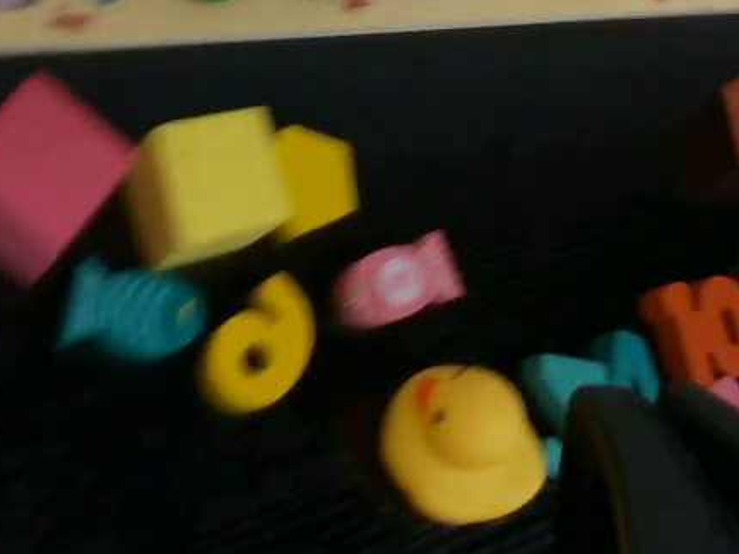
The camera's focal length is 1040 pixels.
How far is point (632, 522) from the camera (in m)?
0.085
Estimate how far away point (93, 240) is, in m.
0.330
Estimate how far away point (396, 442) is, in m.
0.314
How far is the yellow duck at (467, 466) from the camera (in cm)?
29.8
